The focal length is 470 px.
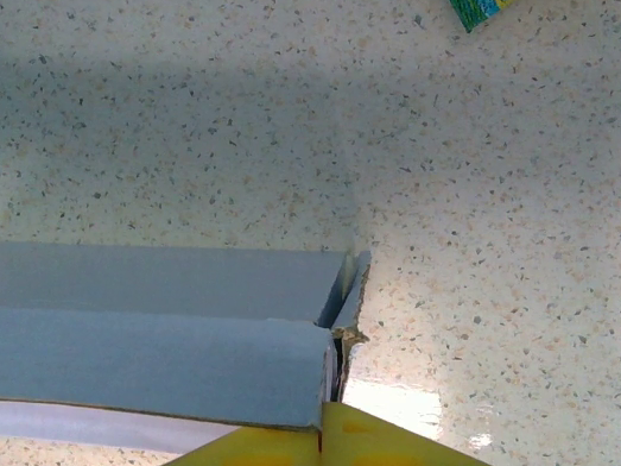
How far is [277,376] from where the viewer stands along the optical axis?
0.08m

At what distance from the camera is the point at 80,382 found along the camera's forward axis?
0.09 metres

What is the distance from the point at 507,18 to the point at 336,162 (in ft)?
0.33

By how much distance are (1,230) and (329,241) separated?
0.591ft

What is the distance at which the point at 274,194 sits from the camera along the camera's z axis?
9.16 inches

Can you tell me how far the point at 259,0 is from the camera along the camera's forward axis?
227 millimetres

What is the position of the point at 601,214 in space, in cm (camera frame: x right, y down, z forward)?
(13.5, -0.9, 21.3)

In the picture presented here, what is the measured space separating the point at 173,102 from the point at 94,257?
0.284 ft

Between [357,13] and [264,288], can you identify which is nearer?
[264,288]

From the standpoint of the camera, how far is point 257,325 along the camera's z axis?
9.3 cm

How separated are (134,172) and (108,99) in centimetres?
3.9

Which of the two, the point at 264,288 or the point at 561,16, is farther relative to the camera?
the point at 561,16

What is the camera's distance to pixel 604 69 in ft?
0.69

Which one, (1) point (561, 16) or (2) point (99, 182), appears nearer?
(1) point (561, 16)

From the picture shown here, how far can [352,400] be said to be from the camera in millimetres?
235

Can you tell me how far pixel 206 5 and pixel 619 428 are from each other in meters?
0.29

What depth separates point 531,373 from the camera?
222mm

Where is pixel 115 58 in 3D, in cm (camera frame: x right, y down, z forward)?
(-9.8, -8.8, 23.9)

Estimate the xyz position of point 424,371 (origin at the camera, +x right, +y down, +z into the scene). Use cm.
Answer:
(5.7, 6.9, 22.9)

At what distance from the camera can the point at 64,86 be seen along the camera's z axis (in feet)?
0.80

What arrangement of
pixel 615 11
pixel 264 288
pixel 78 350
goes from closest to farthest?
pixel 78 350, pixel 264 288, pixel 615 11

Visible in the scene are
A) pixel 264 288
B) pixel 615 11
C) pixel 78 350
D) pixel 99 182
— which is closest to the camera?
pixel 78 350

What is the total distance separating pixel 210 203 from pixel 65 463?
0.567 ft
